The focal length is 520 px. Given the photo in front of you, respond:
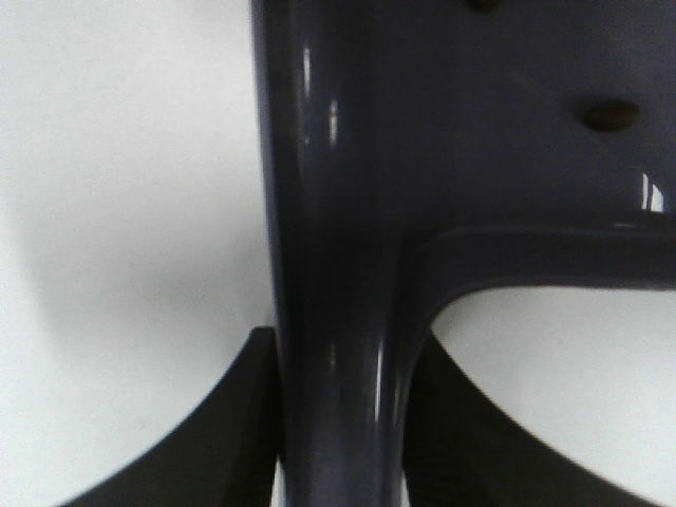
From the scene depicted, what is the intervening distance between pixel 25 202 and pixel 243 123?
2.17 inches

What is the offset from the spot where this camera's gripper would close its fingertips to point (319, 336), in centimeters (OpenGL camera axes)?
(-0.4, 0.5, -0.9)

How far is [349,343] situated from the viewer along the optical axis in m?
0.129

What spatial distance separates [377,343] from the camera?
0.128 meters

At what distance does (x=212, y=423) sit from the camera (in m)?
0.080

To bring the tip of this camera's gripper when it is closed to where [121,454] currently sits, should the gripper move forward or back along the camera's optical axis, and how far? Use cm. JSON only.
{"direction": "forward", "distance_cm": 3.3}

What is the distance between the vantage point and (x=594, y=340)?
0.132 metres

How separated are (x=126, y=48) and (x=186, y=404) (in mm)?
93

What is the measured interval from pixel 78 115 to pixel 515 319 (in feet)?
0.364

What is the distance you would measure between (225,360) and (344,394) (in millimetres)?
34

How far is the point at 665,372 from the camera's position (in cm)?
13.6

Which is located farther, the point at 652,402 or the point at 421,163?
the point at 652,402

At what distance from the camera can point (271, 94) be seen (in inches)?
4.45

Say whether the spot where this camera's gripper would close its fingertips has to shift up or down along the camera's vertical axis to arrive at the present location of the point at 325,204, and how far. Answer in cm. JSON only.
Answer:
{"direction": "up", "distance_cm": 3.8}

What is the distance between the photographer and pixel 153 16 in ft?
0.338

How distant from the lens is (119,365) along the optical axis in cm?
14.0

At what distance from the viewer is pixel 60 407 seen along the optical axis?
0.147 m

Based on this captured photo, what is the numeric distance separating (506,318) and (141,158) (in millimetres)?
94

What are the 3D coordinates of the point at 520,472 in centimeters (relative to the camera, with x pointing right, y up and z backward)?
(2.3, -3.1, -6.7)

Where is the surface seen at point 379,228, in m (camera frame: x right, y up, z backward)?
(0.010, 0.000, -0.121)

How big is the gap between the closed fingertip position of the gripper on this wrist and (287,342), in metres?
0.015

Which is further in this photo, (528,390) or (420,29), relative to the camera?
(528,390)

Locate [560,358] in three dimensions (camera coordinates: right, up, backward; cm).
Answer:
(5.8, -3.3, -13.5)

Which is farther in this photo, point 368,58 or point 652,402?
point 652,402
